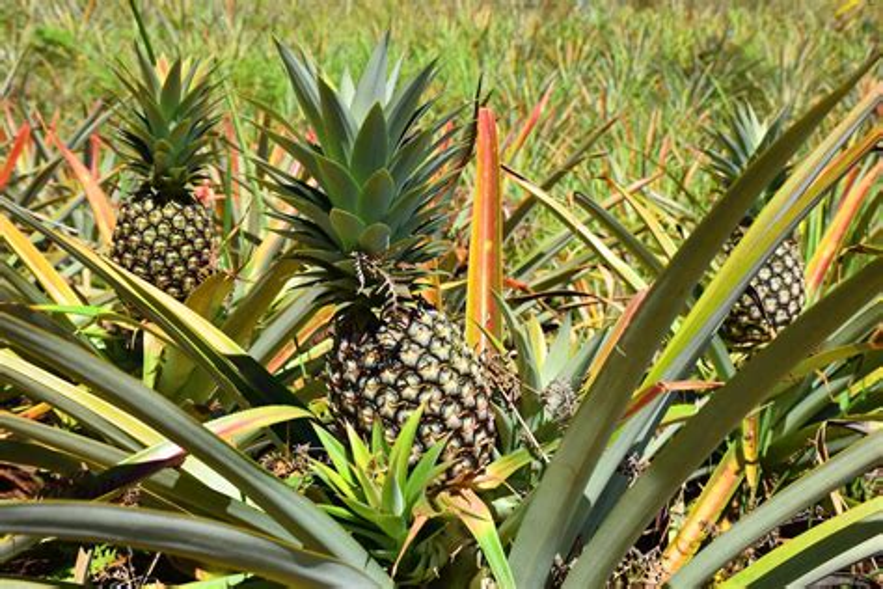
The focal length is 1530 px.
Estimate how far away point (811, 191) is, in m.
1.01
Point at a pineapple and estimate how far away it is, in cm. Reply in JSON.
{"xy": [384, 256], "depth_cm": 115.8}
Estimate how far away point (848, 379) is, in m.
1.43
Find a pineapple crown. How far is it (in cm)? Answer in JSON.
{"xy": [366, 178], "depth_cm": 116.0}
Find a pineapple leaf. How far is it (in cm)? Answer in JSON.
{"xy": [302, 86], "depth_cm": 115.5}
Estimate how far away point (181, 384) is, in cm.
148.8
